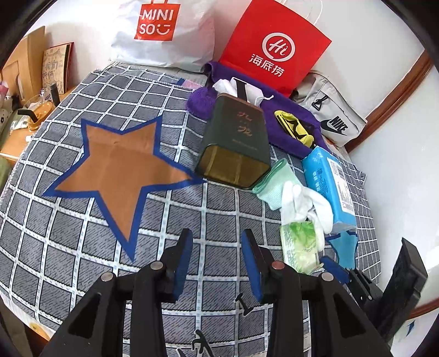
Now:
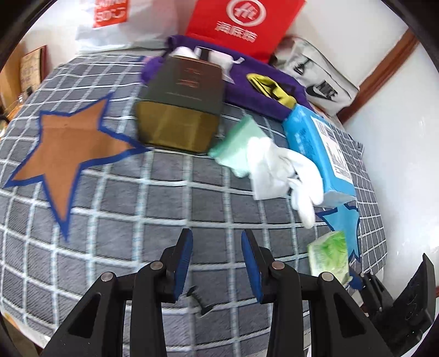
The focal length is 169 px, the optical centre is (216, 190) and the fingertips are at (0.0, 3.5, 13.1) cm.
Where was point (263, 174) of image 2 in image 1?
[291, 209]
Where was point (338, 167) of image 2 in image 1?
[344, 203]
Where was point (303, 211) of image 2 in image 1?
[317, 237]
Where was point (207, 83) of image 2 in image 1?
[258, 131]
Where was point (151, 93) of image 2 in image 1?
[216, 136]
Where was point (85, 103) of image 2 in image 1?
[134, 122]
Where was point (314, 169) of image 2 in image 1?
[328, 206]
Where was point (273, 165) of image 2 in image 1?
[299, 204]
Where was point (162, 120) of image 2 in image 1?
[219, 159]
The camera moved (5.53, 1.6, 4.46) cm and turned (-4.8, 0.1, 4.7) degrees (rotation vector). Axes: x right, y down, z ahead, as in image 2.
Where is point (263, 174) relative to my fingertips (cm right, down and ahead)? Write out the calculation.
Match in image 1: (291, 209)
Lens distortion: too large to triangulate
Estimated depth ~ 17.4 cm
Right of the camera = (x - centre x) * depth / focal length = (263 - 216) * 17.4 / 169 = 4.8 cm
Down from the camera = (y - centre y) * depth / focal length = (174 - 190) * 17.4 / 169 = -1.6 cm
Offset = (right, down, depth) - fingertips = (4.8, -1.6, 17.4) - (0.0, 3.5, 13.1) = (4.8, -5.1, 4.3) cm
Between the fingers? no
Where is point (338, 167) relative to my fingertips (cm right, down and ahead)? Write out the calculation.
Match in image 1: (344, 203)
Lens distortion: too large to triangulate
Estimated depth ~ 19.2 cm
Right of the camera ~ 17.2 cm
Down from the camera ~ -3.3 cm
Offset = (right, down, depth) - fingertips = (17.2, -3.3, 19.2) - (0.0, 3.5, 13.1) = (17.2, -6.8, 6.1) cm
Between the fingers? no
